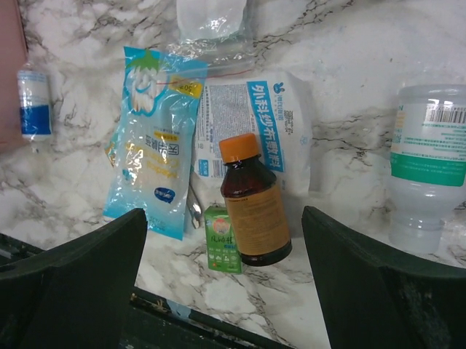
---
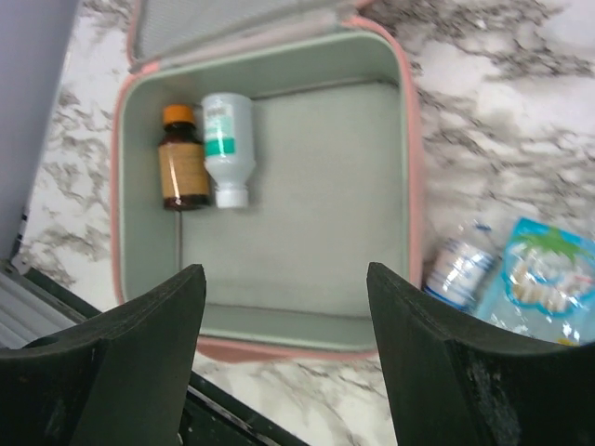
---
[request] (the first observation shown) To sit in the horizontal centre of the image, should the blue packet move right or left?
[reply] Right.
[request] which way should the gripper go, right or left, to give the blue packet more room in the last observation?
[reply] Left.
